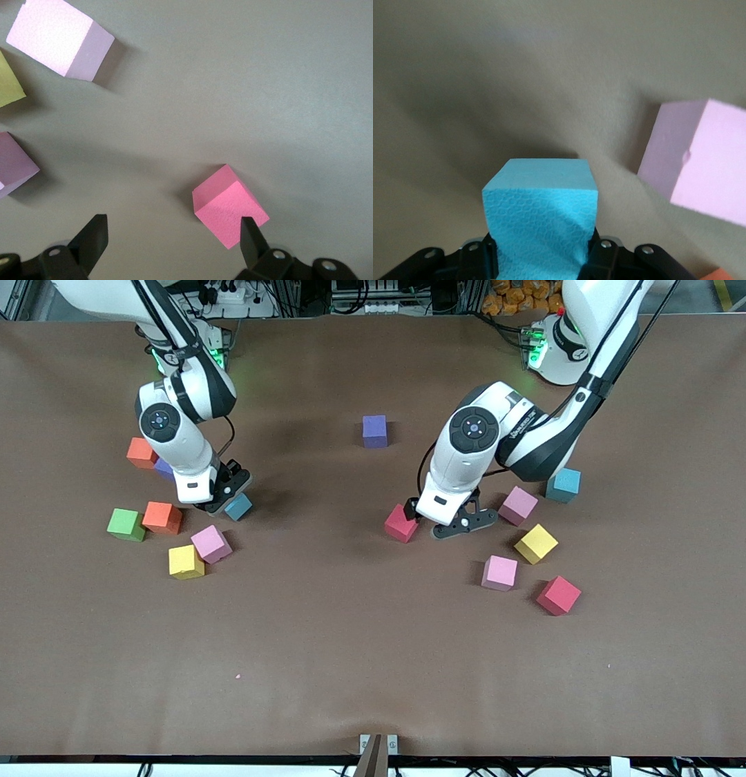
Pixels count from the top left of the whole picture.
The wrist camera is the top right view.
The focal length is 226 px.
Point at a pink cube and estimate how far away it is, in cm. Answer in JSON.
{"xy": [699, 164], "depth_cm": 12.4}
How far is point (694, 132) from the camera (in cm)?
12.4
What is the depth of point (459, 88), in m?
0.179
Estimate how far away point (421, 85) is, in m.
0.180
